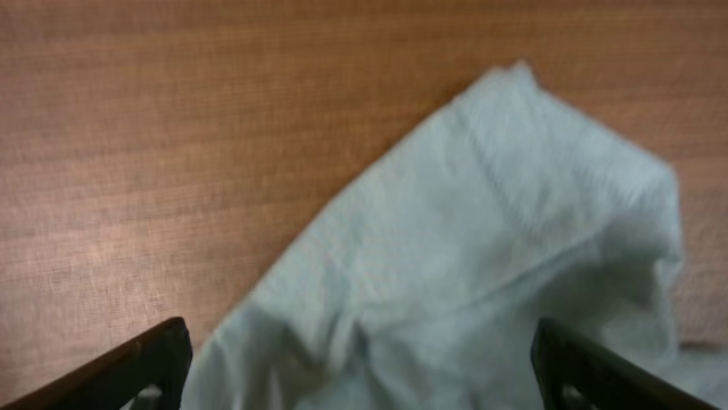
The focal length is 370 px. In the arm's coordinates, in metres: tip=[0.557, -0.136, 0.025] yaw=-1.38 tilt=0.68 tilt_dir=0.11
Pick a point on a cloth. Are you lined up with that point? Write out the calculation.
Cloth: at (504, 227)
Spot straight below the gripper: (355, 324)
Gap right in the image ≈ 0.055 m
Gap up in the image ≈ 0.035 m
Image right, in the arm's axes = (cos(yaw), sin(yaw)) = (cos(-1.38), sin(-1.38)) = (0.190, -0.982)
Image up, in the arm's axes = (-sin(yaw), cos(yaw)) = (0.982, 0.190)
Move = gap right × image right + gap up × image up = 0.055 × (0.190, -0.982) + 0.035 × (0.982, 0.190) = (0.045, -0.047) m
Target = tip + move = (0.557, -0.136) + (0.045, -0.047) = (0.602, -0.183) m
Length of the move = √(0.045² + (-0.047)²) = 0.065 m
Lined up (within 0.02 m)? 0.065 ≥ 0.02, so no
